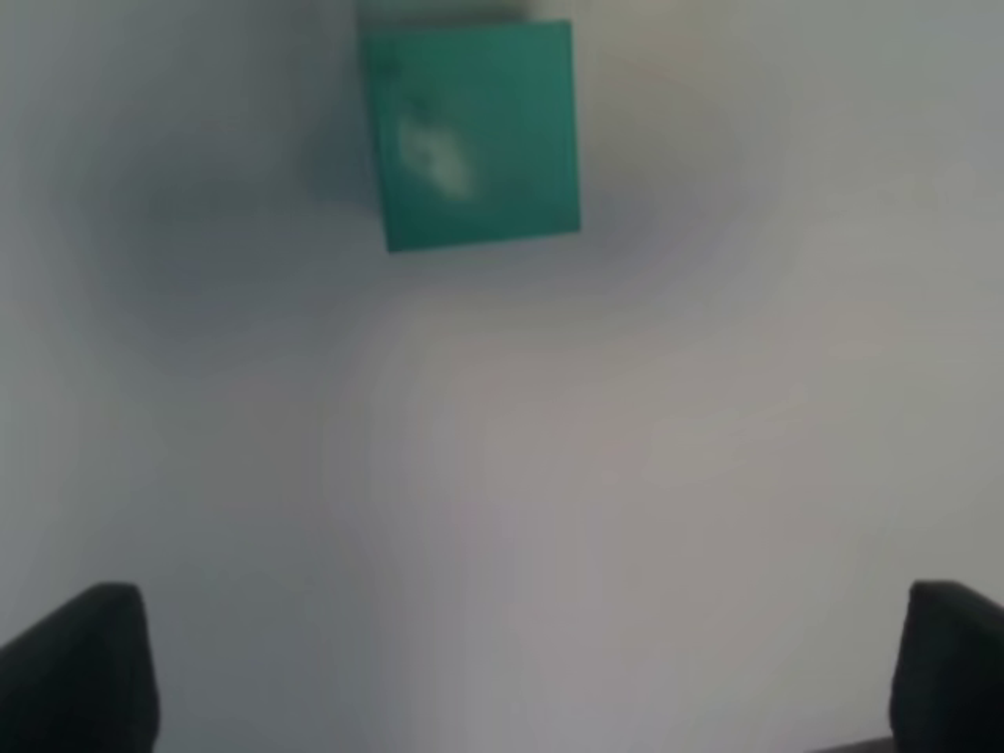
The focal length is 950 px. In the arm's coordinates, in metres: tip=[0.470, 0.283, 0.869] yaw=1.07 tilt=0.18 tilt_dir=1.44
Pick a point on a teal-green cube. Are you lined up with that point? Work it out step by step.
Teal-green cube: pixel (472, 102)
Where the gripper would land: (440, 342)
Error right in the picture ≈ 0.004 m
Error up in the picture ≈ 0.059 m
Picture right, in the arm's axes = (cos(yaw), sin(yaw)) = (cos(1.07), sin(1.07)) = (0.480, 0.877)
Picture up, in the arm's axes = (-sin(yaw), cos(yaw)) = (-0.877, 0.480)
Move = error right × picture right + error up × picture up = 0.004 × (0.480, 0.877) + 0.059 × (-0.877, 0.480) = (-0.050, 0.032) m
New position = tip + move = (0.470, 0.283) + (-0.050, 0.032) = (0.420, 0.315) m
Distance to move = √((-0.050)² + 0.032²) = 0.059 m
Lined up (within 0.02 m)? 0.059 ≥ 0.02, so no
